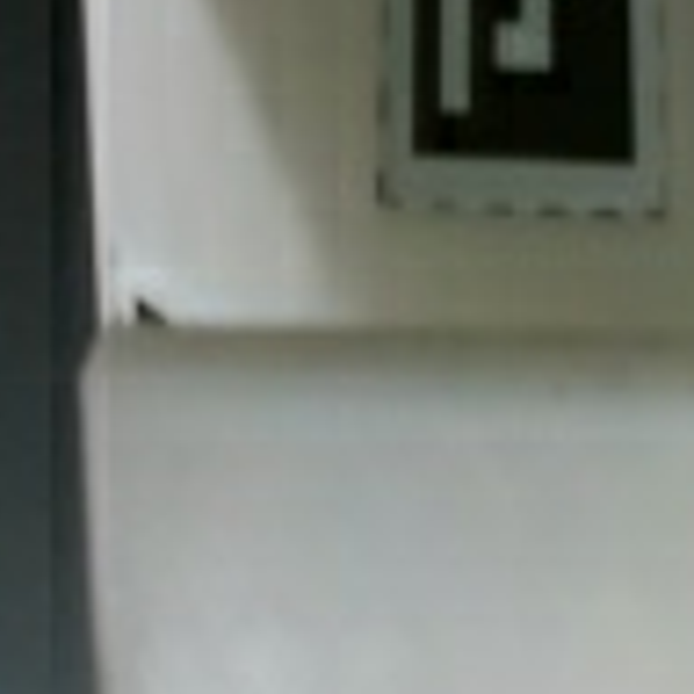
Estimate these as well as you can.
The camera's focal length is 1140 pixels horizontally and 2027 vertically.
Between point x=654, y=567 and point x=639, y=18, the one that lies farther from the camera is point x=639, y=18.
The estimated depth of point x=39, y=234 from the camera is 0.132 m.
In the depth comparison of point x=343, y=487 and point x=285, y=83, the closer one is point x=343, y=487.
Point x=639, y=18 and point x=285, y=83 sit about 0.028 m from each other.
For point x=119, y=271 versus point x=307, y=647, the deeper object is point x=119, y=271.
